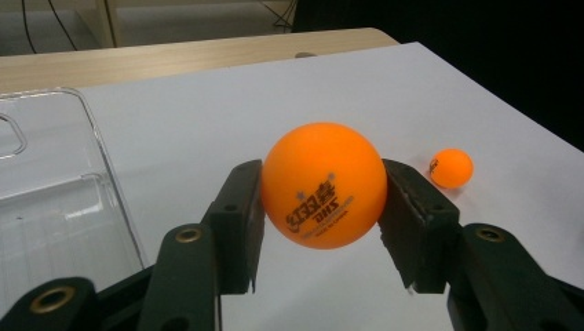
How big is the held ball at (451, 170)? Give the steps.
True span ≈ 3.8 cm
Edge pixels: (451, 149), (451, 188)
Apparent span = 188 − 149 = 39 px
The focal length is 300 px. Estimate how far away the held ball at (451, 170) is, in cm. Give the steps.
Distance = focal length × true span / apparent span = 300 × 3.8 / 39 = 29.2 cm
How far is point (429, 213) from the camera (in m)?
0.068
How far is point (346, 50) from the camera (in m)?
0.530
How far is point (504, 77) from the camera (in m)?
0.811
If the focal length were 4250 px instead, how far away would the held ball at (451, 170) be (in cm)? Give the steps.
Distance = focal length × true span / apparent span = 4250 × 3.8 / 39 = 414.1 cm
